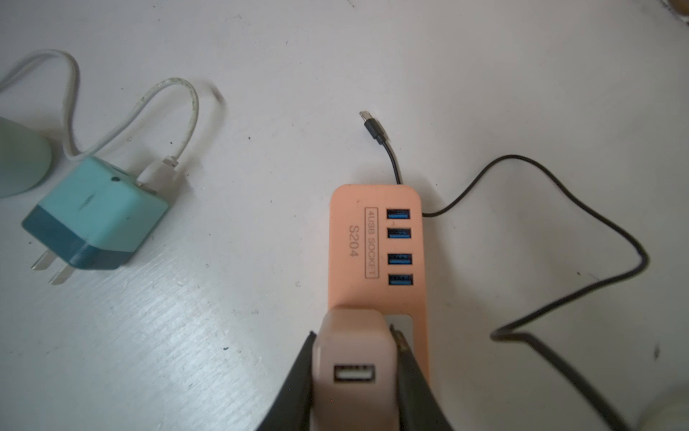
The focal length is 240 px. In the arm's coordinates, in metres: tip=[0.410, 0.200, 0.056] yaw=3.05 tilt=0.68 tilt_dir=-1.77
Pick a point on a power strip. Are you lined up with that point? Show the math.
Power strip: at (376, 274)
Going straight down, the gripper lands at: (351, 348)
Offset right in the picture ~ 0.015 m
Offset up in the picture ~ 0.026 m
Picture right, in the arm's axes = (cos(yaw), sin(yaw)) = (cos(3.05), sin(3.05)) = (-0.996, 0.091)
Picture up, in the arm's axes = (-sin(yaw), cos(yaw)) = (-0.091, -0.996)
Move = offset right * picture right + offset up * picture up = 0.015 * (-0.996, 0.091) + 0.026 * (-0.091, -0.996) = (-0.017, -0.025) m
Goal = tip + move = (0.410, 0.200) + (-0.017, -0.025) = (0.393, 0.175) m
Distance to move = sqrt((-0.017)**2 + (-0.025)**2) = 0.030 m
Lined up (within 0.02 m)? 0.030 >= 0.02, so no
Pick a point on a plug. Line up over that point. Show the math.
Plug: at (97, 216)
Going straight down, the gripper lands at: (351, 348)
Offset right in the picture ~ -0.128 m
Offset up in the picture ~ 0.052 m
Picture right, in the arm's axes = (cos(yaw), sin(yaw)) = (cos(3.05), sin(3.05)) = (-0.996, 0.091)
Picture up, in the arm's axes = (-sin(yaw), cos(yaw)) = (-0.091, -0.996)
Move = offset right * picture right + offset up * picture up = -0.128 * (-0.996, 0.091) + 0.052 * (-0.091, -0.996) = (0.123, -0.063) m
Goal = tip + move = (0.410, 0.200) + (0.123, -0.063) = (0.533, 0.137) m
Distance to move = sqrt(0.123**2 + (-0.063)**2) = 0.138 m
Lined up to begin with (within 0.02 m)? 0.138 >= 0.02, so no
